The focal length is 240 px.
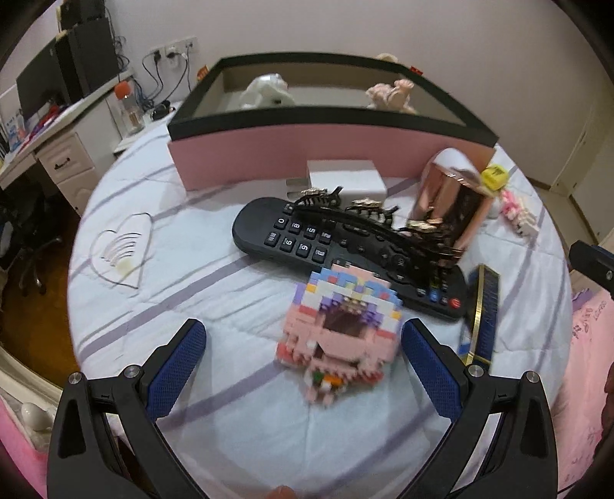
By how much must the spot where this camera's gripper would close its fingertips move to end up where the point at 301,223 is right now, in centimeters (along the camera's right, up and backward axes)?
(0.0, 5.1, -0.2)

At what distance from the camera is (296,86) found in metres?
0.282

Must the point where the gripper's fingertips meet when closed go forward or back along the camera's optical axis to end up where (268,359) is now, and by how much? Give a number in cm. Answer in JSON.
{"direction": "back", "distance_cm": 2.7}

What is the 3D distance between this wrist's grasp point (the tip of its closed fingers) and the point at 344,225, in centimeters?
5.6

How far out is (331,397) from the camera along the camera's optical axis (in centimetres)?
8.9

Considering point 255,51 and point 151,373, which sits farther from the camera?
point 255,51

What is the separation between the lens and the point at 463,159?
129 millimetres

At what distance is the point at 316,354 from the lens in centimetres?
8.9

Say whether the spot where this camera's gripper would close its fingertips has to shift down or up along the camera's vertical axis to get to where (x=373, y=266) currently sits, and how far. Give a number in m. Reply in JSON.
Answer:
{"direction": "up", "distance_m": 0.027}

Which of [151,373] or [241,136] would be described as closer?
[151,373]

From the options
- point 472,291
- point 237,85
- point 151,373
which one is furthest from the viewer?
point 237,85

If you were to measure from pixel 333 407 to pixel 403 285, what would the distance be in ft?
0.238

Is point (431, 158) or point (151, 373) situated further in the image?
point (431, 158)

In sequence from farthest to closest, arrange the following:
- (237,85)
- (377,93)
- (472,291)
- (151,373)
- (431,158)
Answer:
1. (237,85)
2. (377,93)
3. (431,158)
4. (472,291)
5. (151,373)

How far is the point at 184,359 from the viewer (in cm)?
8.4

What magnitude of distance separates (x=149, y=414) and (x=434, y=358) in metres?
0.104

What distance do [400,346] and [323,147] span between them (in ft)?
0.440

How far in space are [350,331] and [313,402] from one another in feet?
0.127

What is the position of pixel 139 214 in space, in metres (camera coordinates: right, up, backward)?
(-0.124, 0.029, -0.148)

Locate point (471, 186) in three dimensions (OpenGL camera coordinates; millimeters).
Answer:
(89, 34, -96)

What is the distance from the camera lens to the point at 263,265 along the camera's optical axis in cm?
13.0

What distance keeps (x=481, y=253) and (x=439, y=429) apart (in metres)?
0.126

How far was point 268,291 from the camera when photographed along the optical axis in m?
0.122

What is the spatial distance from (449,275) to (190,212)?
0.579 feet

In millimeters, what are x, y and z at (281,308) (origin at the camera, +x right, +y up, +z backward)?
(-10, -28, -118)

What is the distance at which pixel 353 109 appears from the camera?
13.1cm

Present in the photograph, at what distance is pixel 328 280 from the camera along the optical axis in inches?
3.84
